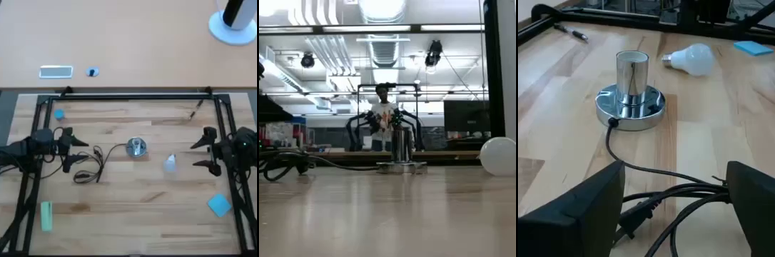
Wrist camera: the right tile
Along the tool's pointing axis, how far past the tip is the lightbulb @ 690,58?
Answer: around 336 millimeters
By how much, and which way, is the lightbulb @ 690,58 off to the side of the gripper?
Answer: right: 51 millimeters
The round shiny silver socket @ 631,101, relative to the gripper: left side or right side?
Answer: left
